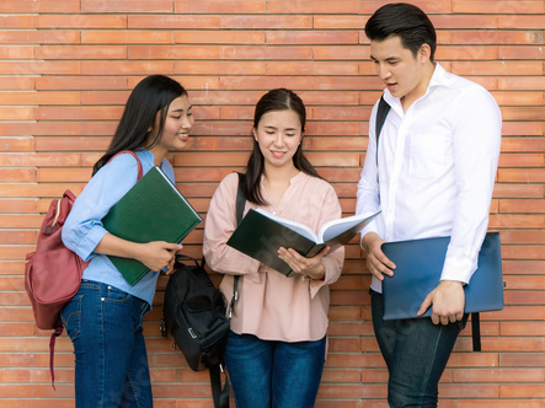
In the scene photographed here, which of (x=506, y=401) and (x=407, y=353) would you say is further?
(x=506, y=401)

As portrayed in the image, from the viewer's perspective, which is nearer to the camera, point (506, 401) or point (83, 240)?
point (83, 240)

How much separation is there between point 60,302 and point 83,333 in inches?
6.3

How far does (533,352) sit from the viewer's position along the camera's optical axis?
421 centimetres

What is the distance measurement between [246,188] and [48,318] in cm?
105

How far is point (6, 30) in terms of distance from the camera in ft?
13.2

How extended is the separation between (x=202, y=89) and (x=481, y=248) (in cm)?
153

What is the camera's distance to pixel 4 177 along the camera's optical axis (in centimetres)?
395

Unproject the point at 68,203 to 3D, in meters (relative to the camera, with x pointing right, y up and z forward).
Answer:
(-0.90, 0.01, 3.60)

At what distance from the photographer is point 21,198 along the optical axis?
396cm

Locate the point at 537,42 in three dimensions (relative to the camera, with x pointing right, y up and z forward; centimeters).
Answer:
(126, 77, 434)

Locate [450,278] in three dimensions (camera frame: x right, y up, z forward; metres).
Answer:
(0.67, -0.29, 3.31)

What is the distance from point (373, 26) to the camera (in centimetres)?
352

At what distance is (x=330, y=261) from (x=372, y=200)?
1.15ft

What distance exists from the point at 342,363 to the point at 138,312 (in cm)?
111

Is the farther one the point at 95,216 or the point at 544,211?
the point at 544,211

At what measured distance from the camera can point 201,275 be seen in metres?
3.78

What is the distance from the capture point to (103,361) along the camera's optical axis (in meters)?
3.40

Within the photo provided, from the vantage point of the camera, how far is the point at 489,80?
4.29m

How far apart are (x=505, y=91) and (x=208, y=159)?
1.48 meters

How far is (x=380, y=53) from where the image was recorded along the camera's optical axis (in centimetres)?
352
